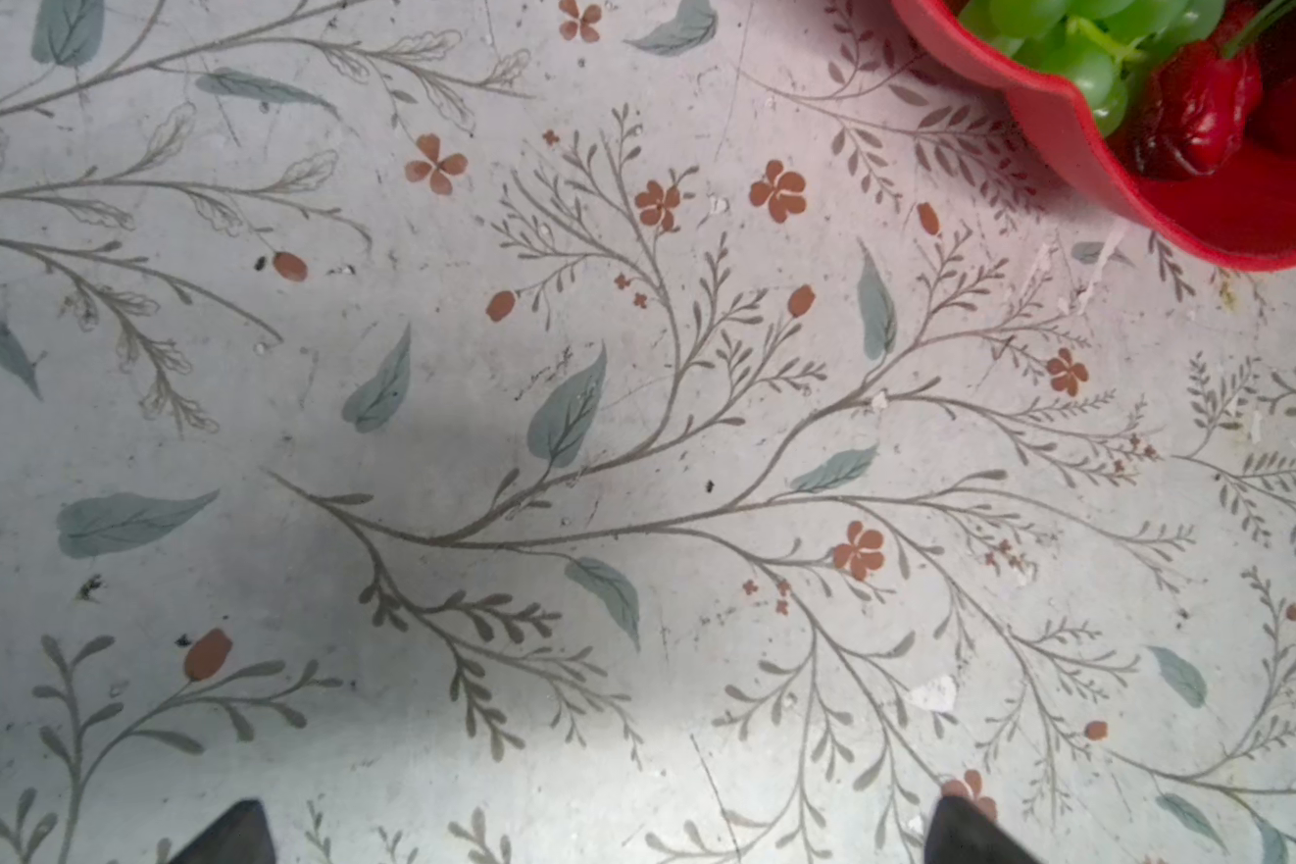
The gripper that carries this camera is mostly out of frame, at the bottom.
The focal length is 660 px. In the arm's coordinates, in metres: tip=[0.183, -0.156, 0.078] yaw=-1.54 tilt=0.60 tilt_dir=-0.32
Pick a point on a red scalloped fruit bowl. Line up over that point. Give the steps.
Red scalloped fruit bowl: at (1264, 216)
Going straight down, the gripper lands at: (524, 710)
Offset right in the image ≈ 0.184 m
Offset up in the image ≈ 0.115 m
Image right, in the arm's axes = (cos(yaw), sin(yaw)) = (cos(-1.54), sin(-1.54)) = (0.031, -1.000)
Image up, in the arm's axes = (-sin(yaw), cos(yaw)) = (1.000, 0.031)
Move = offset right · image right + offset up · image up = 0.184 · (0.031, -1.000) + 0.115 · (1.000, 0.031) = (0.121, -0.180) m
Goal = tip + move = (0.183, -0.156) + (0.121, -0.180) = (0.304, -0.336) m
Distance to move = √(0.121² + (-0.180)²) = 0.217 m
Lined up to begin with (within 0.02 m)? 0.217 ≥ 0.02, so no
